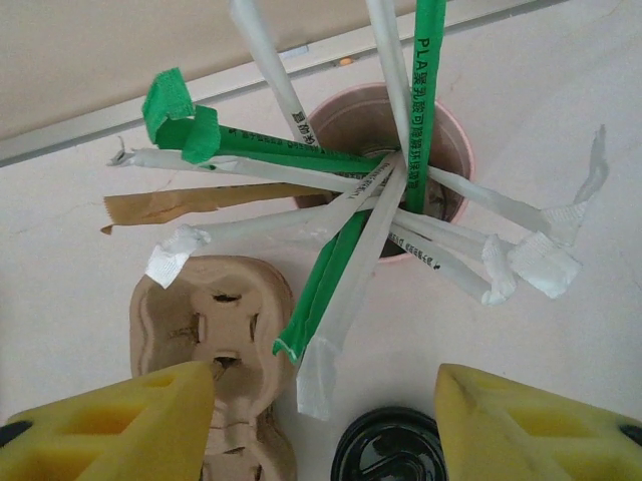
Toward which side edge of the image should the black lid at (391,445) be moved to line up with the gripper?
left
Tell me whether the black lid at (391,445) has to head closer to the camera or farther from the camera to reach the white straw at (264,60).
closer
Need to move the gripper away from the white straw at (264,60) — which way sideways should it go?
right
In the camera image, is the black lid at (391,445) up or down from the white straw at (264,60)?
down
